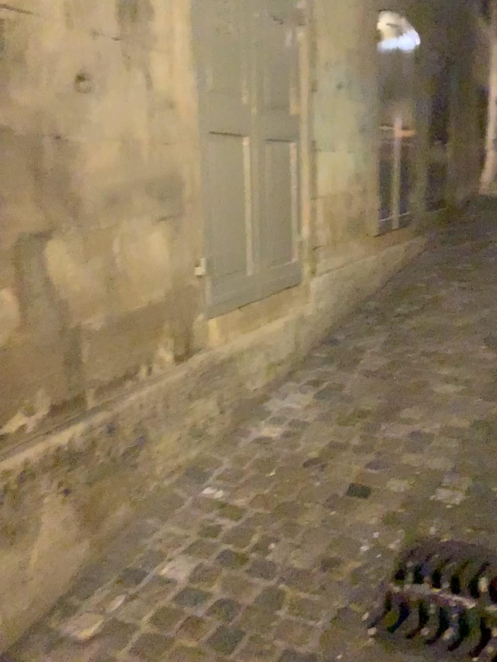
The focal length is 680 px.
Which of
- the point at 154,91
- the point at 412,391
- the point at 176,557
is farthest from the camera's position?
the point at 412,391

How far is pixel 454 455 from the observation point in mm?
2811

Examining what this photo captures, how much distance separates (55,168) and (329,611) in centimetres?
152

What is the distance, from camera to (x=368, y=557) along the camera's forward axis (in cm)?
225

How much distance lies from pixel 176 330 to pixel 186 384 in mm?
236

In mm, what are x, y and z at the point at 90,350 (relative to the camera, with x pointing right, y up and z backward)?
(-511, -61, -2182)

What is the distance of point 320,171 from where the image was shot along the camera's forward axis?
403 centimetres

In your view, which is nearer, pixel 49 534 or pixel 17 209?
pixel 17 209

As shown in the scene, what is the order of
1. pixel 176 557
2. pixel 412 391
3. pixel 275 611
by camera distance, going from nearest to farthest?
1. pixel 275 611
2. pixel 176 557
3. pixel 412 391

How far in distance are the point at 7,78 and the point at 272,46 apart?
1835 millimetres

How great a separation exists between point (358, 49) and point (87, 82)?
2999 millimetres

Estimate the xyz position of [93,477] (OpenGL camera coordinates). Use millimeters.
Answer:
(-505, -478, -2221)

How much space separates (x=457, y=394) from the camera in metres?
3.37

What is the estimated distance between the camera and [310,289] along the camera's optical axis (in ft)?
13.1

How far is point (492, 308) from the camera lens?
15.2 ft

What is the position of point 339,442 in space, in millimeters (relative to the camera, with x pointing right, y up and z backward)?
(392, -479, -2946)

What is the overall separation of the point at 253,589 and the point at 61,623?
1.86ft

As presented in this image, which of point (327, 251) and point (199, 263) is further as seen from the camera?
point (327, 251)

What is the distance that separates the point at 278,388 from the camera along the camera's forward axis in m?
3.51

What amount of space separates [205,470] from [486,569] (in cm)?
109

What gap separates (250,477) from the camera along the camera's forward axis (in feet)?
8.82

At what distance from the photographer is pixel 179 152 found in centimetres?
257
